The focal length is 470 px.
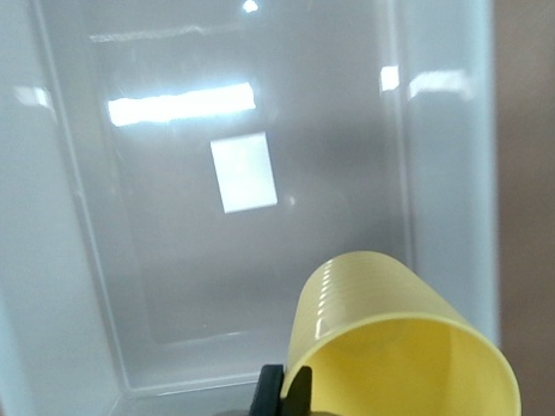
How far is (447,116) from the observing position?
0.243 meters

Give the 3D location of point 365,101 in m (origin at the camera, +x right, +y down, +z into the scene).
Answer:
(0.056, -0.068, 0.294)

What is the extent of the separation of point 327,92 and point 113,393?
248 millimetres

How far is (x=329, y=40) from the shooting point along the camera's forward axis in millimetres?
289

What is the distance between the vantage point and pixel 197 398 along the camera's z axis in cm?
31.4

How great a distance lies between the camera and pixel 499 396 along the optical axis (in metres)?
0.142

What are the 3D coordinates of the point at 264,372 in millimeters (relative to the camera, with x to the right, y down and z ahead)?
(-4, 55, 152)

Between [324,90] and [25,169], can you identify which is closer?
[25,169]

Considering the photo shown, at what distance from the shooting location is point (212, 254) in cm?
31.2

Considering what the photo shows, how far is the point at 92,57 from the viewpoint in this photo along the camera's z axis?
0.293m

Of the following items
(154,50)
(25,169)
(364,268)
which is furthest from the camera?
(154,50)

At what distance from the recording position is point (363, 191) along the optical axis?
0.304 metres

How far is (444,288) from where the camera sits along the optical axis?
27.0 centimetres

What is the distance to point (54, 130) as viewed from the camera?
0.981ft

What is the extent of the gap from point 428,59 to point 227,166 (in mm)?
137

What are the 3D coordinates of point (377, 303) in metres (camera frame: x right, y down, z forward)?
(0.031, 0.029, 0.138)

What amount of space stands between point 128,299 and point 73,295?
0.037 m

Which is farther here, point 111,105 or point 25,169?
point 111,105

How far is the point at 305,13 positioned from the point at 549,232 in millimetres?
219

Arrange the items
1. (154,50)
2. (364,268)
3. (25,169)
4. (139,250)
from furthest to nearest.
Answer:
(139,250) > (154,50) > (25,169) > (364,268)

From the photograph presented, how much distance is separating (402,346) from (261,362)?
14.0cm

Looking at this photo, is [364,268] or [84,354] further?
[84,354]
